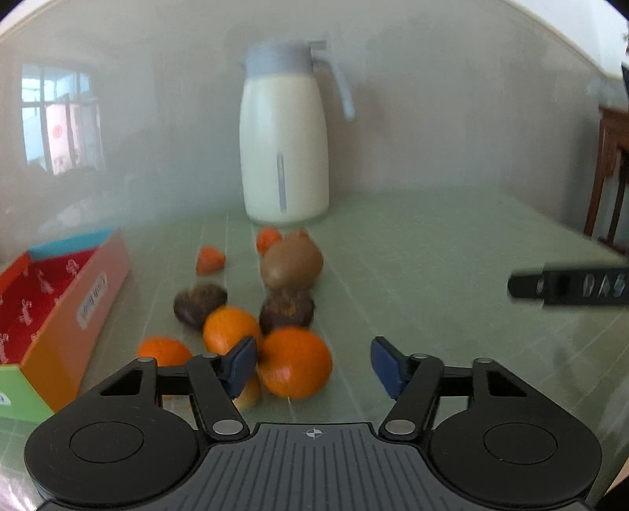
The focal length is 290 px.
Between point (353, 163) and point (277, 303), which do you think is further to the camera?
point (353, 163)

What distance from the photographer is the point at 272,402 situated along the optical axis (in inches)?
6.32

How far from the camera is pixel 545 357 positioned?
165 mm

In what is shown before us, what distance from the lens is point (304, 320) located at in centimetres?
19.8

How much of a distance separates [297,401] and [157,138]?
464 mm

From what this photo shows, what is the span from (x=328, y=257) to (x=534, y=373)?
231mm

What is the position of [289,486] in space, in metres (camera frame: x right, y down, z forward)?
(-0.005, 0.039, 0.043)

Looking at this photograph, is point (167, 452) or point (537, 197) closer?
point (167, 452)

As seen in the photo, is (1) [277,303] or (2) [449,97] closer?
(1) [277,303]

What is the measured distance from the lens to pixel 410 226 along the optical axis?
38.8cm

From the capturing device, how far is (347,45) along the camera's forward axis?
0.400 m

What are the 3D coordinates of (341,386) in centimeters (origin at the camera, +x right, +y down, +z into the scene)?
(1.7, 7.0, 17.0)

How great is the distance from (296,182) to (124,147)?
32.0cm

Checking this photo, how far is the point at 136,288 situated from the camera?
27.7cm

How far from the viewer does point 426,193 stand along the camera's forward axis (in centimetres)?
53.6

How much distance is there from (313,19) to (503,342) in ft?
1.764

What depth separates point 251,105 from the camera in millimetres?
335

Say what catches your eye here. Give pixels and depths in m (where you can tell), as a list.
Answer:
- small tan fruit (249, 395)
- open red-lined box (59, 310)
- kiwi (291, 263): 0.241 m
